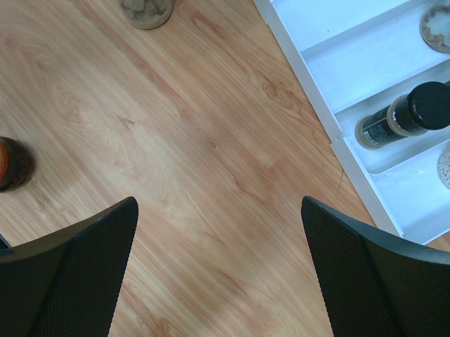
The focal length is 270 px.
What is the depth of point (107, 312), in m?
0.110
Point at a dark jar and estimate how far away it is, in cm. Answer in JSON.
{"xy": [16, 158], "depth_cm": 30.4}
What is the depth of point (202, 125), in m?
0.335
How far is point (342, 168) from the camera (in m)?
0.326
